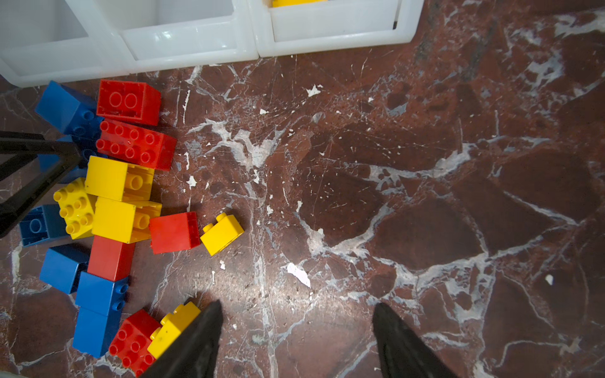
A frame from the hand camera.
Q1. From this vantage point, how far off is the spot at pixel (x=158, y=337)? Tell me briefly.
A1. About 0.180 m from the camera.

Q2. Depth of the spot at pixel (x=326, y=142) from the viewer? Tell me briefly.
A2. 0.195 m, roughly.

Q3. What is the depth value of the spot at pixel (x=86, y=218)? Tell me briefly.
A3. Roughly 0.200 m from the viewpoint.

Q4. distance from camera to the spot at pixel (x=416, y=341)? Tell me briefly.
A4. 0.068 m from the camera.

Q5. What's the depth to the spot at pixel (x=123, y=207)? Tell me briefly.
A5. Maybe 0.185 m.

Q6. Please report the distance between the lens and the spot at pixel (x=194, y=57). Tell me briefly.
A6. 0.177 m, roughly.

